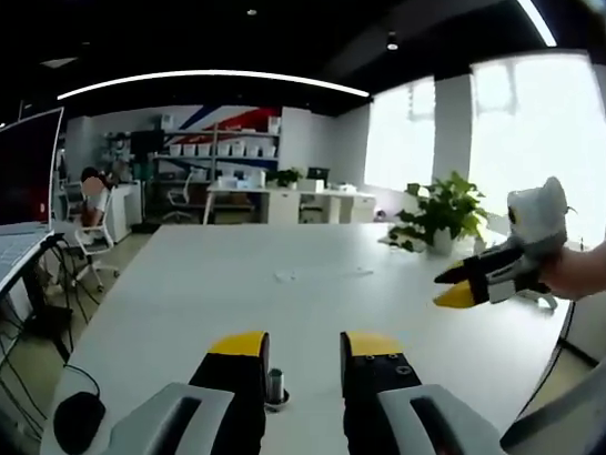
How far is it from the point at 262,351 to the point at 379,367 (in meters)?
0.049

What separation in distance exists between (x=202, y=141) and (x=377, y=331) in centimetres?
564.8

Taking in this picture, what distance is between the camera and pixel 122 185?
3007 mm

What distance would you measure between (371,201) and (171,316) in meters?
3.297

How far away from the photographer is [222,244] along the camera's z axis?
2.794ft

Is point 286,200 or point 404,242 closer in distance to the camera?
point 404,242

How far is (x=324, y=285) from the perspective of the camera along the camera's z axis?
60.5cm

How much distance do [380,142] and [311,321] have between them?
4.267 m

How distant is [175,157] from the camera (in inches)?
185.74

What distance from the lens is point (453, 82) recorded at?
2222 millimetres

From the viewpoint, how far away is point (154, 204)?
447.9cm

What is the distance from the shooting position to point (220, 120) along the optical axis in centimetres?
502.5

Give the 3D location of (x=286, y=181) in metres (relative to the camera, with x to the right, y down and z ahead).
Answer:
(-0.236, -0.679, 3.423)

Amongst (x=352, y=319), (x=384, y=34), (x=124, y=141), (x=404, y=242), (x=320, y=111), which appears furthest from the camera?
(x=320, y=111)

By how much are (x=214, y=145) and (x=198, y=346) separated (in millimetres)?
5289

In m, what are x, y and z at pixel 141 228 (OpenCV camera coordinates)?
(-2.712, 0.006, 3.281)

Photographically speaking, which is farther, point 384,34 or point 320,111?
point 320,111

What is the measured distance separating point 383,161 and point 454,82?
2.007m

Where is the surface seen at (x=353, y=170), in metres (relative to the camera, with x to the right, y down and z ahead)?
(1.104, -1.248, 4.962)

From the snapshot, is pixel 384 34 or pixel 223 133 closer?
pixel 384 34

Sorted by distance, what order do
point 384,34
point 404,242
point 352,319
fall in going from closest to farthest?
1. point 352,319
2. point 404,242
3. point 384,34

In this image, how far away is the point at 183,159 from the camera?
189.13 inches

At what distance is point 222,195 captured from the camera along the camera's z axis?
4.557 meters
